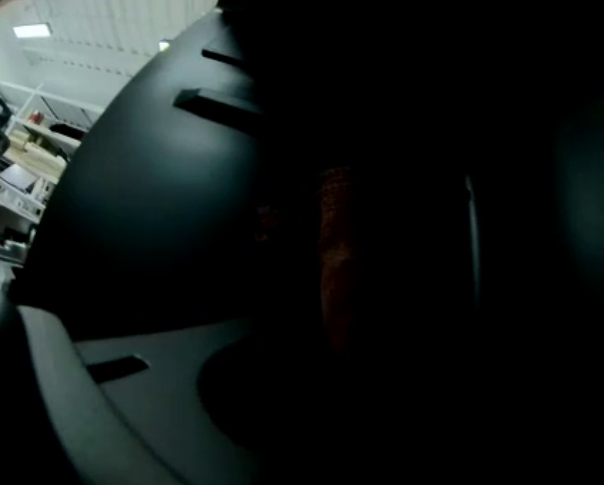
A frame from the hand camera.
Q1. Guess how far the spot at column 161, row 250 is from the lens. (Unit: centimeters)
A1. 11.4

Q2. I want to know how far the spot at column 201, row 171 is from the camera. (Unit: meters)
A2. 0.124

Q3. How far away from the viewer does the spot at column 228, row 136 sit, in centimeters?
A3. 13.0

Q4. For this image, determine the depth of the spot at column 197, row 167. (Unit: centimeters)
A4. 12.4

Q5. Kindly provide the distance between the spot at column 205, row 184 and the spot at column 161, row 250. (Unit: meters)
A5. 0.044

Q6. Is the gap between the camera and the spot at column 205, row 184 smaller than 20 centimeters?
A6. yes

